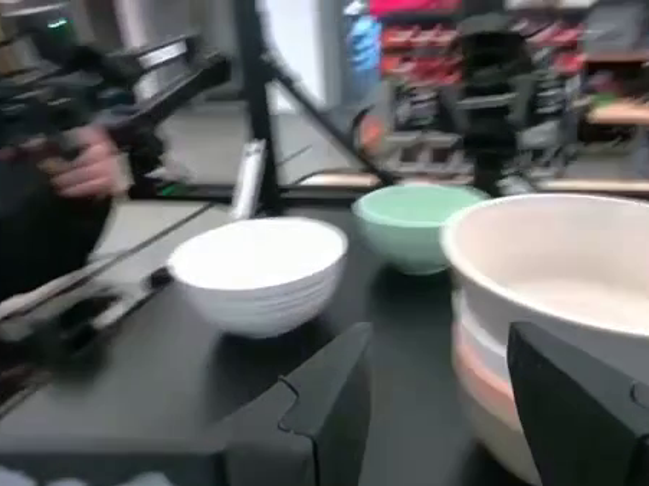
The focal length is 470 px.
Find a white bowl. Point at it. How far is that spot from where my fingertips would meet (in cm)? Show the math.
Where the fingertips would meet: at (440, 340), depth ≈ 10.9 cm
White bowl: at (256, 271), depth ≈ 47.5 cm
Ahead = object depth - fingertip depth = 47.5 - 10.9 = 36.6 cm
Right of the fingertips ≈ -15.1 cm
Down from the fingertips ≈ -0.9 cm
Total distance = √(ahead² + right² + down²) = √(36.6² + (-15.1)² + (-0.9)²) = 39.6 cm
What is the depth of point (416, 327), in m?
0.440
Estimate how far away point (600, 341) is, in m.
0.176
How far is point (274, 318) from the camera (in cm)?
38.8
